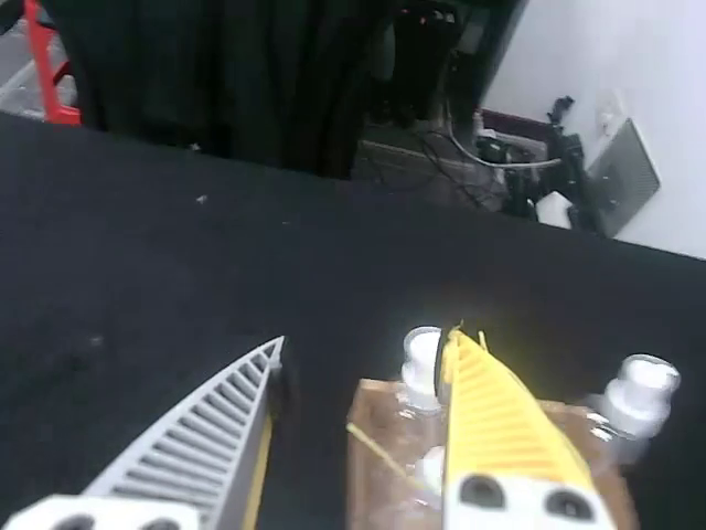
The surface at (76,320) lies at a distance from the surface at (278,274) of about 15 cm.
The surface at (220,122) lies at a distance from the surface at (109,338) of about 32 cm.
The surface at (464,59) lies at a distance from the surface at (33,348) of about 176 cm.
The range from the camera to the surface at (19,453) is 29 cm.
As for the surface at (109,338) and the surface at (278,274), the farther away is the surface at (278,274).
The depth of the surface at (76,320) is 35 cm.
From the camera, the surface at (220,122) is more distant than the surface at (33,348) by 25 cm.
